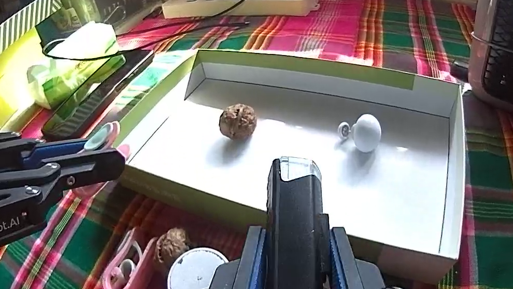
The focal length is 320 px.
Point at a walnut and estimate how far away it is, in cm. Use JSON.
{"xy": [239, 120], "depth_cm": 22.8}
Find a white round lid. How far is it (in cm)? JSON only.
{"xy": [193, 270], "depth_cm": 14.2}
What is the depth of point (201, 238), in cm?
18.9
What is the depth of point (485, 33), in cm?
21.3
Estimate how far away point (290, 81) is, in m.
0.277
